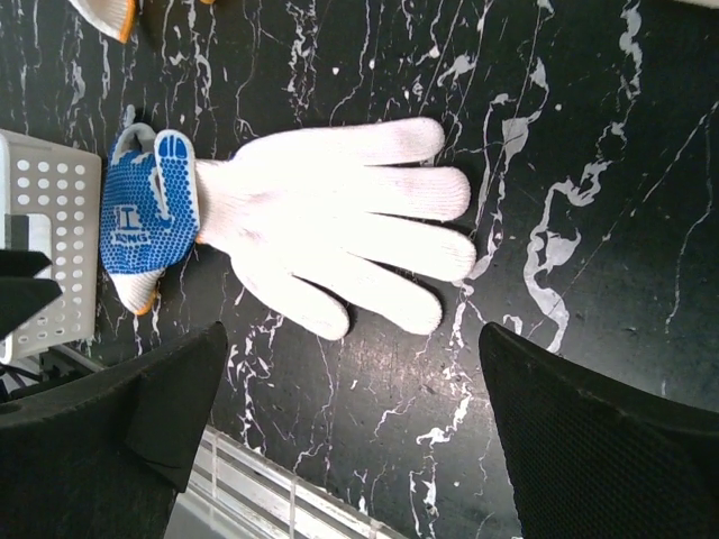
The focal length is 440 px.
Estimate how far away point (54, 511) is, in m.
0.066
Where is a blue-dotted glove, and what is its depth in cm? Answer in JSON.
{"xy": [151, 213], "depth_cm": 33.3}
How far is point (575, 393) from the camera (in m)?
0.084
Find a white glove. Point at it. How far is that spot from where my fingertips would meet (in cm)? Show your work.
Where the fingertips would meet: at (352, 332), depth ≈ 14.9 cm
White glove: at (298, 208), depth ≈ 29.4 cm
Forward = object depth − fingertip depth = 29.4 − 14.9 = 14.5 cm
Right of the fingertips ≈ -3.9 cm
Down from the fingertips ≈ -6.4 cm
Distance = √(forward² + right² + down²) = √(14.5² + (-3.9)² + (-6.4)²) = 16.3 cm
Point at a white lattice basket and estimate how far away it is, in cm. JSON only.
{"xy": [51, 180], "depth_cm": 39.1}
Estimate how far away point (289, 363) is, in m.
0.324
